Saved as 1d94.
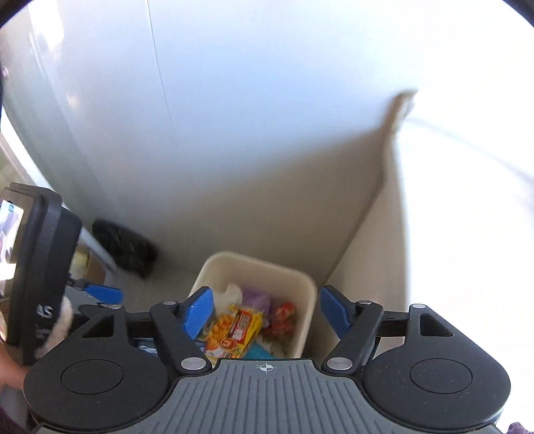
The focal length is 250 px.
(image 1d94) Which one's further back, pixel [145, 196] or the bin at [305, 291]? Pixel [145, 196]
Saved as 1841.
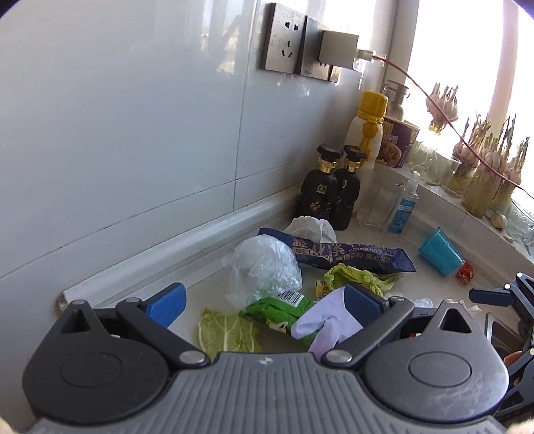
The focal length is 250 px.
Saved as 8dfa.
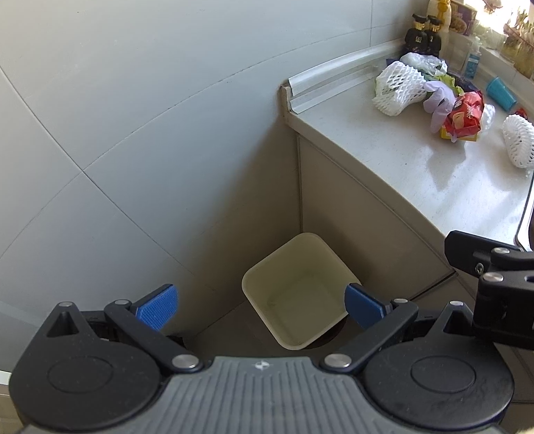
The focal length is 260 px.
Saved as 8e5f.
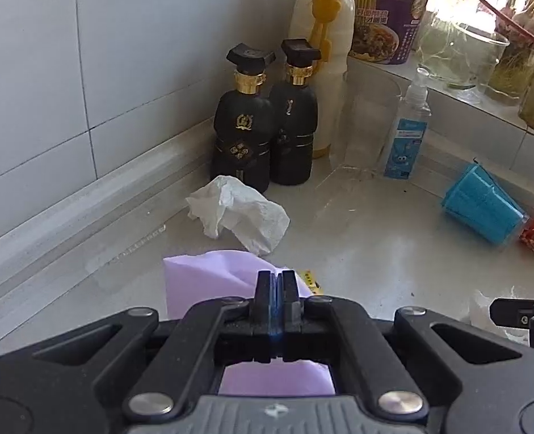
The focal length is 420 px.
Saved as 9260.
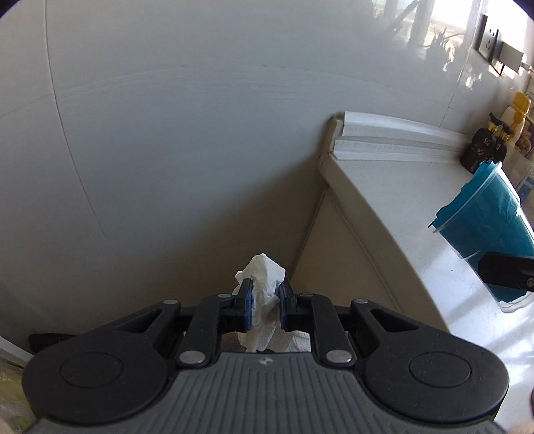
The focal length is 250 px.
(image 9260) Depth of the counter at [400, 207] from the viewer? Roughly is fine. Approximately 10 inches
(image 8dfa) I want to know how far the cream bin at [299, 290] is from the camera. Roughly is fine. Approximately 29 inches
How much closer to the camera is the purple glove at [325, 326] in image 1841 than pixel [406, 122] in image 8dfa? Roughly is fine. 7 inches
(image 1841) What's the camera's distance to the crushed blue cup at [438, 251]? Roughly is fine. Approximately 15 inches
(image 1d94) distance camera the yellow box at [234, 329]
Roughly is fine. Approximately 16 inches
